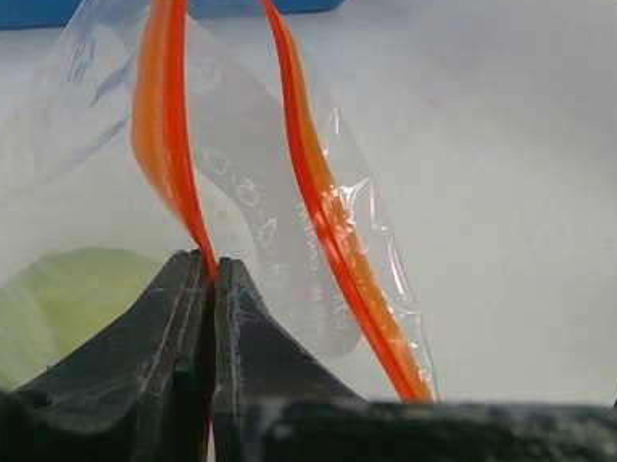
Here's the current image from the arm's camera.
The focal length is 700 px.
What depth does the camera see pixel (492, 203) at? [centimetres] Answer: 50.9
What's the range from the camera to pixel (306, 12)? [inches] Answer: 21.5
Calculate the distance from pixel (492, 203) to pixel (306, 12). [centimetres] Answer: 20.5
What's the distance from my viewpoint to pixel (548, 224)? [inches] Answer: 20.4
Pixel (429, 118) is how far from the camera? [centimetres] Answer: 53.3
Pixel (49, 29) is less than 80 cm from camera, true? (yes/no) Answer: Yes.
